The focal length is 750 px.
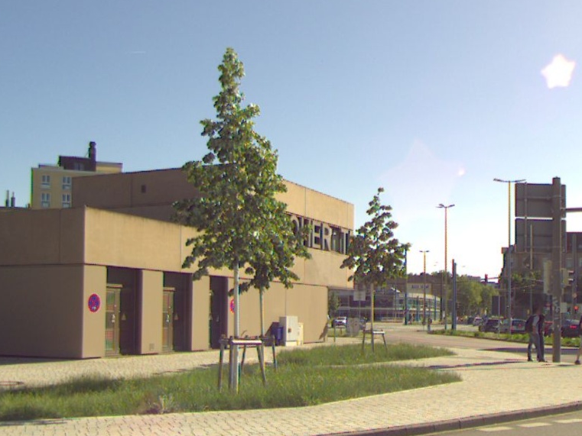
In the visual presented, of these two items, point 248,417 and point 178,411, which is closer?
point 248,417

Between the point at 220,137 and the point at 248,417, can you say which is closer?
the point at 248,417

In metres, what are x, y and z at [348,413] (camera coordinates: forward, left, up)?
(10.09, -0.79, -2.57)

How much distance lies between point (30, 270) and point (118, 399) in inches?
541

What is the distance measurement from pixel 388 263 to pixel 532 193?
18.4 ft

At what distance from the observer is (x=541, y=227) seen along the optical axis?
26.3m

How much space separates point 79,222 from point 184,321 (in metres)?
6.56

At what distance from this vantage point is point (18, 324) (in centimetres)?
2434

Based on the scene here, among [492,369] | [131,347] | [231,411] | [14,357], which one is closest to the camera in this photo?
[231,411]

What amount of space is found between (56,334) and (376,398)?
14.5m

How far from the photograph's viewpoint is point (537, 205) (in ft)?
86.6

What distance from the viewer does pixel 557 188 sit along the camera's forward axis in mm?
26555

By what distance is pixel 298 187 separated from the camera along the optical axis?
1468 inches

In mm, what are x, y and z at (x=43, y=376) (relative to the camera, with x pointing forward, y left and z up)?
(17973, 5900, -3637)

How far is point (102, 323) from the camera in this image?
2465 cm

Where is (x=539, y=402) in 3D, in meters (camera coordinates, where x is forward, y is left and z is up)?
(11.27, -3.83, -2.74)

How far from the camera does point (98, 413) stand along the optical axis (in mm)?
10946

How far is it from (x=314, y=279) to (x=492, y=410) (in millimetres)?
28298

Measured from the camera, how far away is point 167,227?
2765cm

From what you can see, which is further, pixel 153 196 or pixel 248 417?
pixel 153 196

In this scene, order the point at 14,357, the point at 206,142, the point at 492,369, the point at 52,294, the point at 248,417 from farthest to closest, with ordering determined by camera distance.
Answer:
the point at 52,294 > the point at 14,357 > the point at 492,369 > the point at 206,142 > the point at 248,417

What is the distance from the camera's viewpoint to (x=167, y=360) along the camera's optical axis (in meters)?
22.2

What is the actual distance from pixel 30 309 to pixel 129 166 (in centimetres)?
1162
